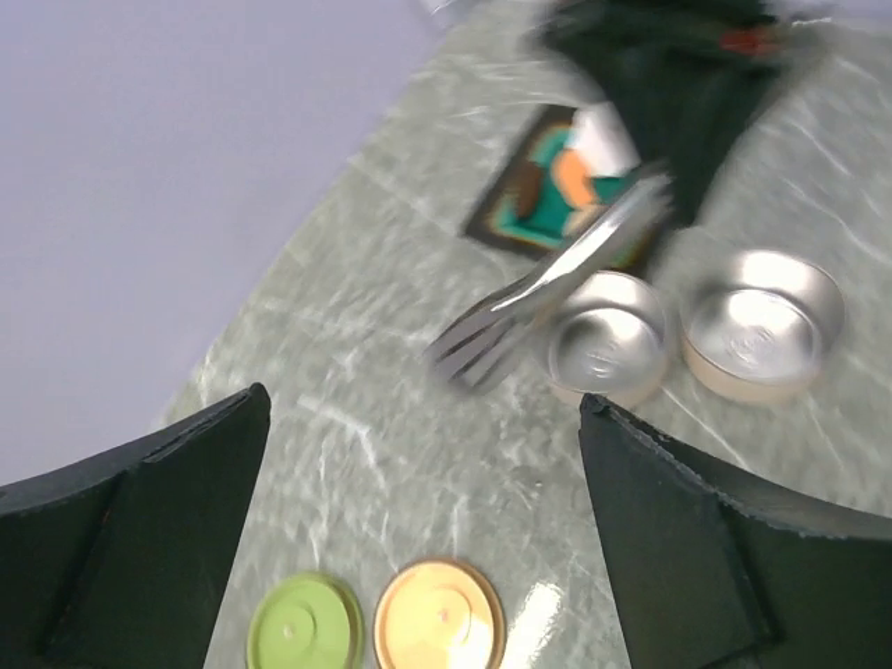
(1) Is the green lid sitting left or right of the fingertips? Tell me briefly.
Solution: The lateral correction needed for the green lid is to the left.
